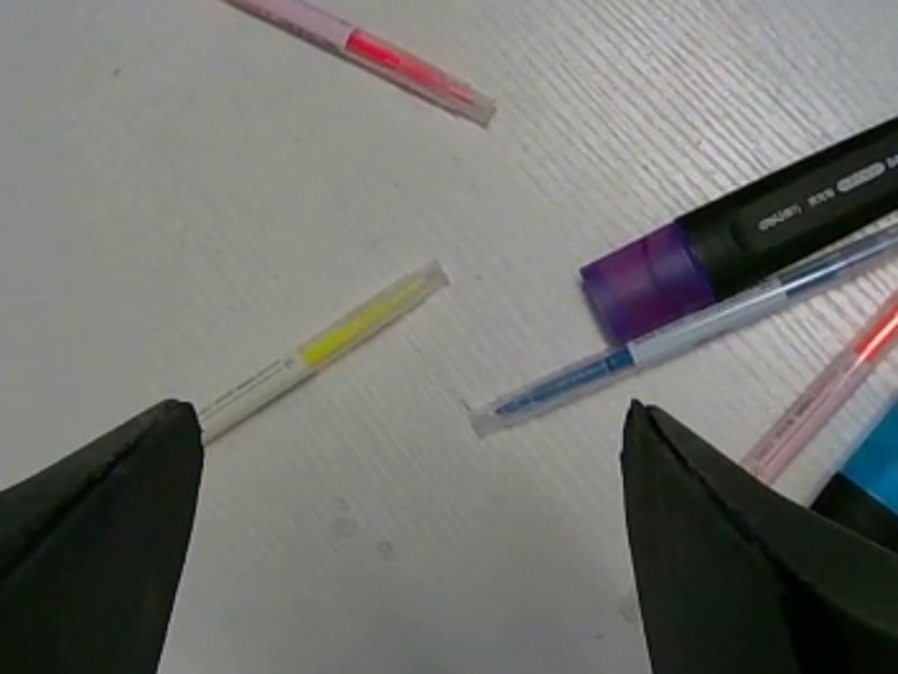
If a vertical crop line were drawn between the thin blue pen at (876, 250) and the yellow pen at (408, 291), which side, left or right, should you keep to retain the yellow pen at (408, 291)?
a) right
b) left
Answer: b
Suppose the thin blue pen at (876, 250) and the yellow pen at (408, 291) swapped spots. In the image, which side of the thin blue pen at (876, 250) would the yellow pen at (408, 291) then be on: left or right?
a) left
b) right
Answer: b
